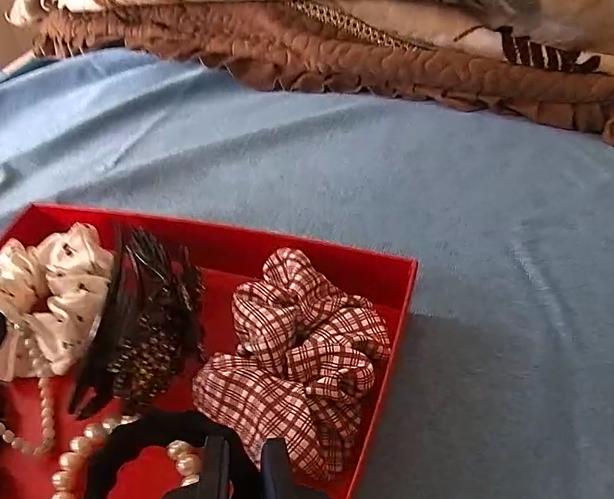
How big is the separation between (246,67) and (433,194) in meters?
0.23

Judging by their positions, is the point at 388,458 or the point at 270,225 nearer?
the point at 388,458

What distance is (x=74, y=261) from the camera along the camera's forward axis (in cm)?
21.4

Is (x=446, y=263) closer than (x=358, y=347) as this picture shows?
No

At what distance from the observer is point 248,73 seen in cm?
40.4

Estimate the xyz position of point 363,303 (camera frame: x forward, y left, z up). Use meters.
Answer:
(0.184, -0.023, -0.021)

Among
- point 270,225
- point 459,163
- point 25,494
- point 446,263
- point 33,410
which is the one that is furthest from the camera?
point 459,163

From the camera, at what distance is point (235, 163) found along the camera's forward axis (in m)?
0.31

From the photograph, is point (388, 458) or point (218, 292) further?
point (218, 292)

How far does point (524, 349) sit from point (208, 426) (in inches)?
5.95

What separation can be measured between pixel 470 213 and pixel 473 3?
0.549ft

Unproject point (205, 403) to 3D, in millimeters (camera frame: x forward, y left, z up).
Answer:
(165, 39, -59)

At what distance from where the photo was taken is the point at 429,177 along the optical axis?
0.29 meters

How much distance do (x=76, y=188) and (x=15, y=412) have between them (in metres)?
0.17

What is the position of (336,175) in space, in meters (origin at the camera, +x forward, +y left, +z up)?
(0.295, -0.020, 0.048)

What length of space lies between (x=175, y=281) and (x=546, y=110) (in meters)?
0.33

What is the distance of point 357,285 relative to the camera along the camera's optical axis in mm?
205

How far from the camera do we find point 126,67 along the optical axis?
16.92 inches

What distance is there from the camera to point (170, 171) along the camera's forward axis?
12.29 inches

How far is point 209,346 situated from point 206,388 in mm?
43

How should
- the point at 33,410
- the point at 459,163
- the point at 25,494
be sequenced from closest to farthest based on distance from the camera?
the point at 25,494, the point at 33,410, the point at 459,163

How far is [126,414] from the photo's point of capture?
0.17 meters

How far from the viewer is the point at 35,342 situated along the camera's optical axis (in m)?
0.19
